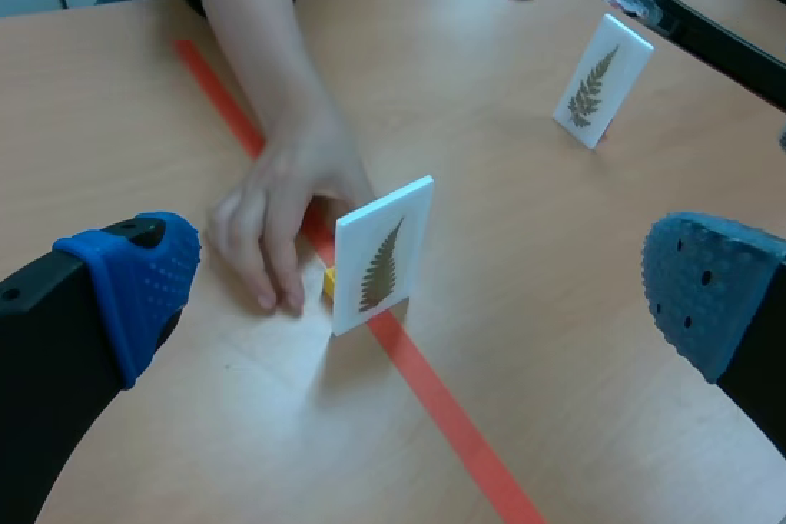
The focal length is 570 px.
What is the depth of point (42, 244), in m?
0.371
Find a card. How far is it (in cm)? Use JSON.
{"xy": [616, 57], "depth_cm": 49.2}
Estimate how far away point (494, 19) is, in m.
0.673
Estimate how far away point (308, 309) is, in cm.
36.9
